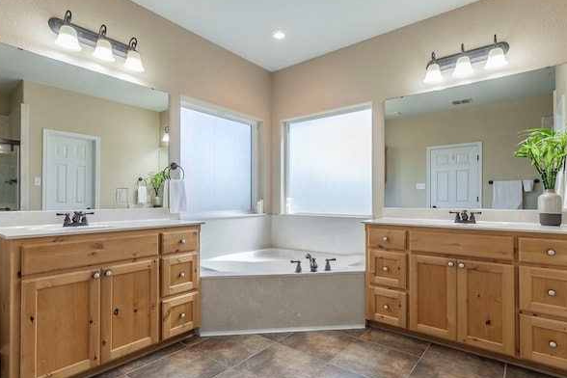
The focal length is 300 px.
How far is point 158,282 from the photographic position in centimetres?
211

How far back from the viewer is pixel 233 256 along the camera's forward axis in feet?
10.8

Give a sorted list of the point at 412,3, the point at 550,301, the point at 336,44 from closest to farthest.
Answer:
1. the point at 550,301
2. the point at 412,3
3. the point at 336,44

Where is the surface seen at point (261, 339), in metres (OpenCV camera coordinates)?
(-0.17, 1.16, 2.31)

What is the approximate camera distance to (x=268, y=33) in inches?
117

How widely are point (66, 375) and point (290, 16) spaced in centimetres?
306

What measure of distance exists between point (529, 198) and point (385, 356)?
1.61 meters

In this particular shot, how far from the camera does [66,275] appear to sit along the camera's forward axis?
1.67 meters

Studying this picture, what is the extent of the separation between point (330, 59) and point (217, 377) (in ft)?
10.3

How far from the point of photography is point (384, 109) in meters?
3.00

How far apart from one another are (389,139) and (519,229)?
136 centimetres

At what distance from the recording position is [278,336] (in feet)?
7.81

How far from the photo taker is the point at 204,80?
10.1 ft

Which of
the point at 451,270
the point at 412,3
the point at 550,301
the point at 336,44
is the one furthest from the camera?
the point at 336,44

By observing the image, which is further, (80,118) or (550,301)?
(80,118)

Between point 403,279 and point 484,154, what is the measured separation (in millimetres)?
1215

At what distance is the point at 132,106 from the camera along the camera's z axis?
2.51 metres

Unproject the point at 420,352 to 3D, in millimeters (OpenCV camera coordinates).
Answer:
(968, 1154, 2136)

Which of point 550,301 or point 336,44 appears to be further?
point 336,44

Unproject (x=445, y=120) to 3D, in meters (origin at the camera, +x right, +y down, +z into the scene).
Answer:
(1.42, -0.60, 2.70)

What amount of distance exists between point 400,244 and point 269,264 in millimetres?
1323

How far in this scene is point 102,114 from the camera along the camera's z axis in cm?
234

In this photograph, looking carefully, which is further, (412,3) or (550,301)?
(412,3)
